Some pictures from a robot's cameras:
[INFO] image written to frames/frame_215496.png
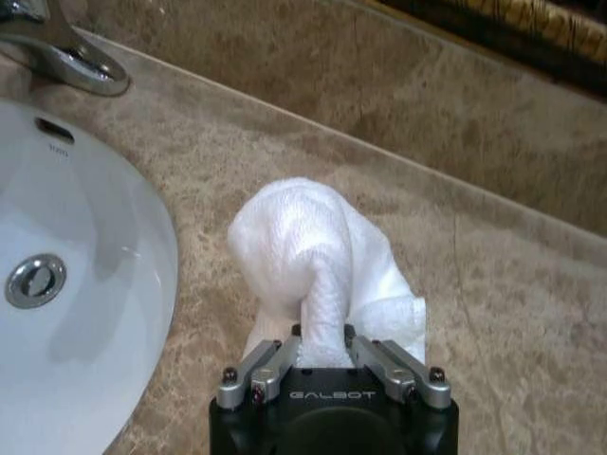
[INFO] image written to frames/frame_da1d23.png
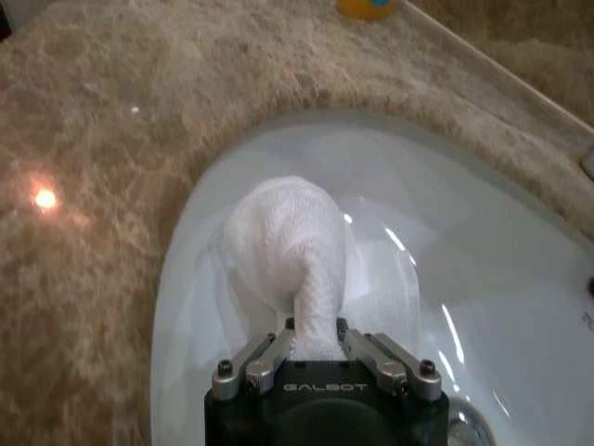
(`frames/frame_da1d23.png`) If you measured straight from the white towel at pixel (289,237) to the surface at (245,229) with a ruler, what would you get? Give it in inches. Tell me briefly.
I'd say 1.5 inches.
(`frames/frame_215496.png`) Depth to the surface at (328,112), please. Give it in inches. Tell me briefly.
Close to 16.0 inches.
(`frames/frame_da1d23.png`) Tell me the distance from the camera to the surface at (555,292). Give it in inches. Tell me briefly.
I'd say 10.8 inches.
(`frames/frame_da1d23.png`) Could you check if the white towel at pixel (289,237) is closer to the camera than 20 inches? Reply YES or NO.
YES
